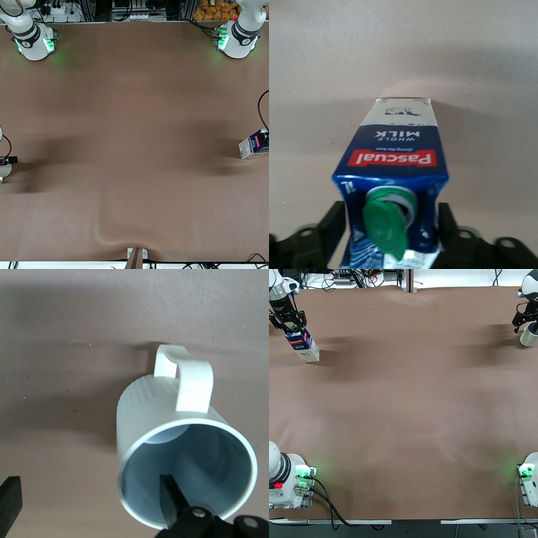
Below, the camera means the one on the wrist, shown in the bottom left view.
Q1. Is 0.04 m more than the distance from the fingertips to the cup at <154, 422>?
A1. no

